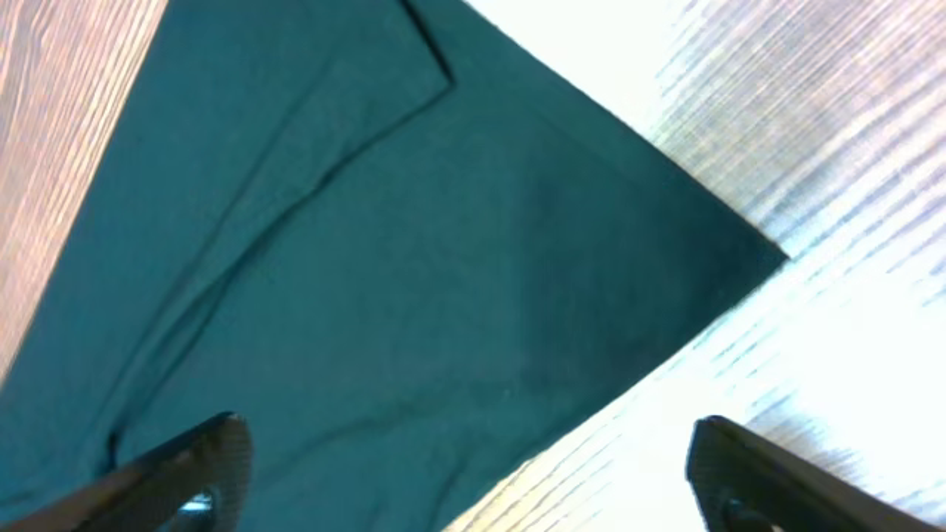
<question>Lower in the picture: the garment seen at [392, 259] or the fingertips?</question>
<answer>the fingertips</answer>
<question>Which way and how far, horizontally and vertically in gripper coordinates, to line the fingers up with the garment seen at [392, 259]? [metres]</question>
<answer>left by 0.045, down by 0.040</answer>
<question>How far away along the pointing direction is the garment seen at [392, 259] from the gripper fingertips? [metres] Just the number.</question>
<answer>0.179</answer>
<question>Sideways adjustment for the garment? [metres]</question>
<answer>left by 0.045</answer>
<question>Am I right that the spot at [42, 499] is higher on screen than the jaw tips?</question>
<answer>no</answer>
